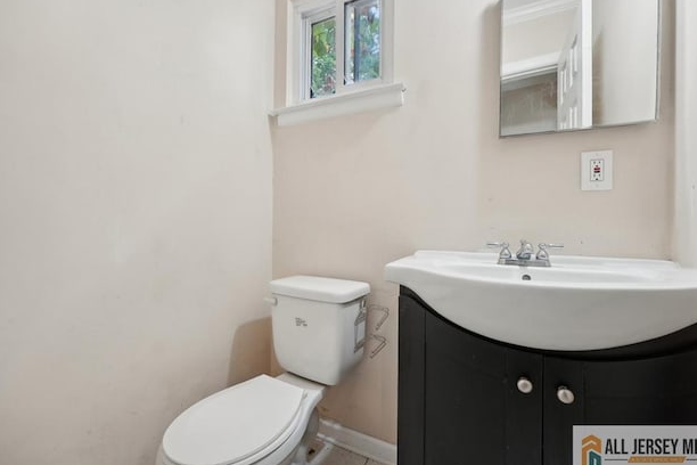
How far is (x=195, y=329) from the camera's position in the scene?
3.87 ft

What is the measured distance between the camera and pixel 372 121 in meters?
1.22

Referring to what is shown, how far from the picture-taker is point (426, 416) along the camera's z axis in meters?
0.73

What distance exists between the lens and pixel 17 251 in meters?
0.79

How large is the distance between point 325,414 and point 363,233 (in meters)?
0.81

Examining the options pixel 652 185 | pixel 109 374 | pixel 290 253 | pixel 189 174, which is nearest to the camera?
pixel 652 185

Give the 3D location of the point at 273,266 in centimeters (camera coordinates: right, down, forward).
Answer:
(-36, 16, 150)

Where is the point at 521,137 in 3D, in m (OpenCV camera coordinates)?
(0.54, -0.30, 0.96)

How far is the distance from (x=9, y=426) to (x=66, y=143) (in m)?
0.74

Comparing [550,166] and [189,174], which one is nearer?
[550,166]

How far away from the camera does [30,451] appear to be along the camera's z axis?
823mm

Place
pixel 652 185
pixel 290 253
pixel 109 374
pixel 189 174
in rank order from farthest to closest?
1. pixel 290 253
2. pixel 189 174
3. pixel 109 374
4. pixel 652 185

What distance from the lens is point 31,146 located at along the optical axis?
0.81 m

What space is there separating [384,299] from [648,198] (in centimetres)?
84

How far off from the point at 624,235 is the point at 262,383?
1193 millimetres

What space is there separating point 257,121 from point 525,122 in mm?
1066

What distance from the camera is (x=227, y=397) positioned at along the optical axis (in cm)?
99

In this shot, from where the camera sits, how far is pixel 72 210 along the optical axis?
2.88 ft

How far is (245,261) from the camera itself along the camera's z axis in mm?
1368

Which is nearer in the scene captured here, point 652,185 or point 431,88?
point 652,185

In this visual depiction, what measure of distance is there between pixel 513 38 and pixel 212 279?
1342mm

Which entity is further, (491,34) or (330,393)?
(330,393)

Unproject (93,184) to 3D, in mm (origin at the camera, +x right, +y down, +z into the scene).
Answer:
(-741, -141, 916)
